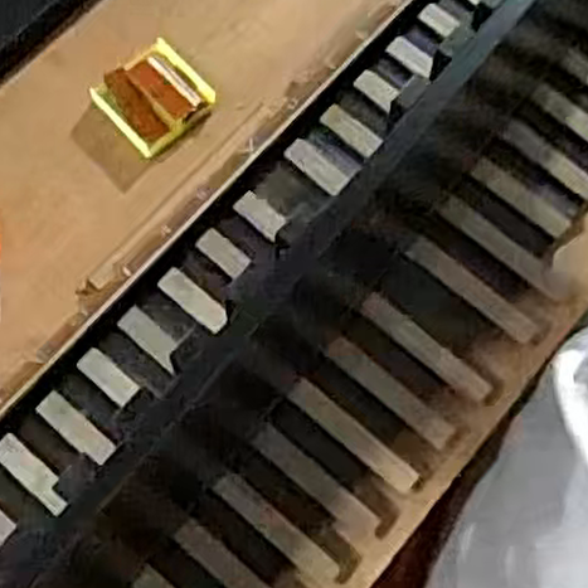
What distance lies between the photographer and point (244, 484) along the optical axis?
0.572 m

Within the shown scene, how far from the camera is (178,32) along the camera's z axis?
694mm

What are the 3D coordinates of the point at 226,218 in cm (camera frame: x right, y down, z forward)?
(-4.6, -5.1, 63.1)

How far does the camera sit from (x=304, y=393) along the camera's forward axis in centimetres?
59.6

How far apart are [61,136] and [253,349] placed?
8.62 inches

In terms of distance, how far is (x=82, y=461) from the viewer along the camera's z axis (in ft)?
1.849

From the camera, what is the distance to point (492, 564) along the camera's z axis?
549 millimetres

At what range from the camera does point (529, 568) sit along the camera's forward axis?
51.1 centimetres

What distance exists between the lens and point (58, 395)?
585 millimetres

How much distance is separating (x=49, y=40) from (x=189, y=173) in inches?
5.79

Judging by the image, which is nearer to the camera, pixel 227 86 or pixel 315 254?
pixel 315 254

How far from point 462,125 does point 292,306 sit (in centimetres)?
17.7

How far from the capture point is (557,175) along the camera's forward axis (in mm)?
659

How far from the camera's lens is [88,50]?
68.3 centimetres

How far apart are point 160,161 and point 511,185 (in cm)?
24.3

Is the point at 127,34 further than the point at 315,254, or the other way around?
the point at 127,34

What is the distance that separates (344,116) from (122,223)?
172 millimetres

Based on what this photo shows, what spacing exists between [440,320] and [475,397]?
2.13 inches

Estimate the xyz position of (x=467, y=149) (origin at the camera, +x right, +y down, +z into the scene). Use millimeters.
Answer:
(118, -99, 653)

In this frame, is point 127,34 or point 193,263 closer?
point 193,263

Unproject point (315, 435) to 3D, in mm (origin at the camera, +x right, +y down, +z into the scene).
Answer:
(13, 88, 590)
